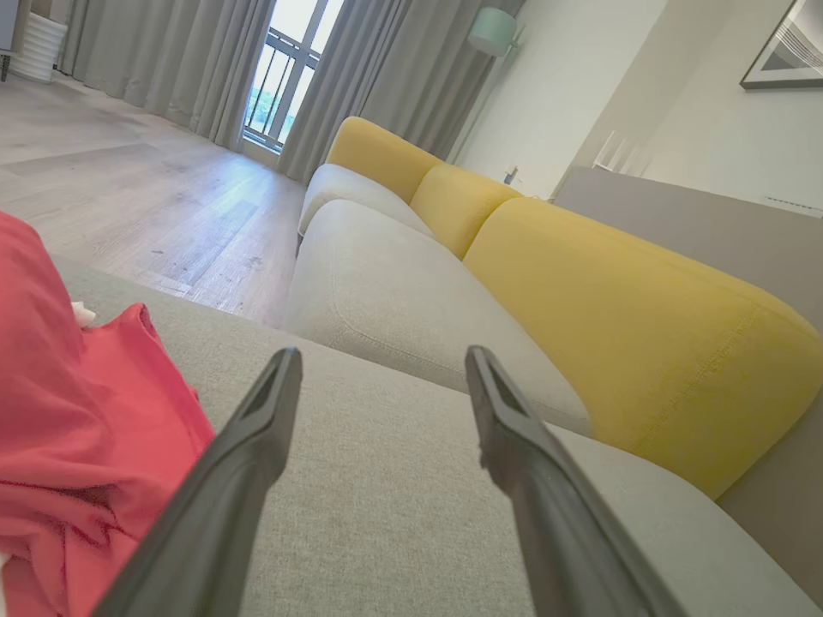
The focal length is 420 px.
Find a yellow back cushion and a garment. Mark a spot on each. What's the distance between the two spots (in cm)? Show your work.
Yellow back cushion: at (687, 356), depth ≈ 71.9 cm
Garment: at (24, 431), depth ≈ 16.5 cm
Difference across the image ≈ 67.9 cm
Depth difference = 71.9 − 16.5 = 55.4 cm
Total distance = √(difference across the image² + depth difference²) = √(67.9² + 55.4²) = 87.6 cm
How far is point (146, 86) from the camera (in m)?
3.045
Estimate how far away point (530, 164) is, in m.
2.124
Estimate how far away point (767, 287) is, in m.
0.919
